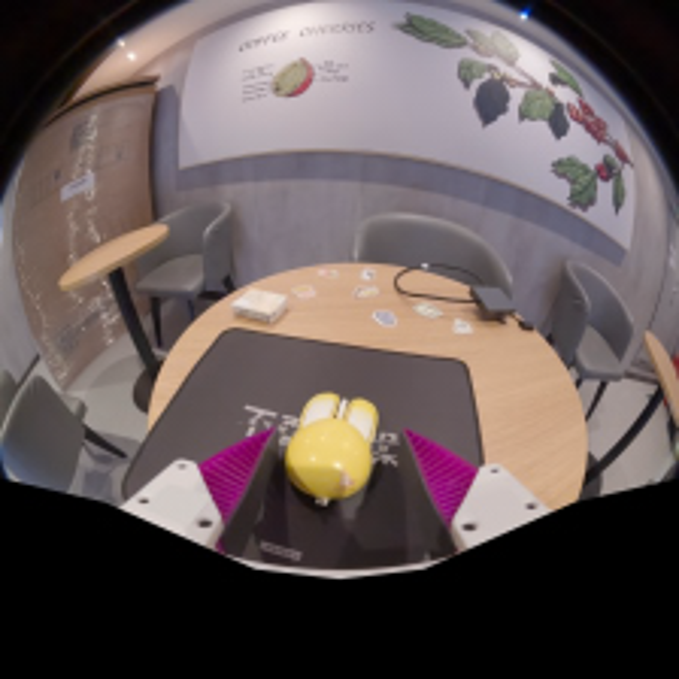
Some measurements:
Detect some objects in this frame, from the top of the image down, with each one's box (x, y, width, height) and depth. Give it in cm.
1. gray chair: [136, 203, 100, 143]; 148.2 cm
2. gray chair: [352, 212, 160, 85]; 102.6 cm
3. round wooden table: [149, 264, 439, 245]; 23.9 cm
4. black power adapter: [470, 285, 45, 36]; 36.0 cm
5. white card box: [230, 288, 58, 36]; 34.5 cm
6. white sticker: [412, 303, 31, 15]; 38.3 cm
7. white sticker: [373, 309, 24, 18]; 35.8 cm
8. white sticker: [452, 318, 21, 15]; 35.9 cm
9. black mat: [124, 330, 358, 237]; 25.0 cm
10. yellow toy: [285, 394, 94, 109]; 15.6 cm
11. white card box: [452, 464, 97, 88]; 6.7 cm

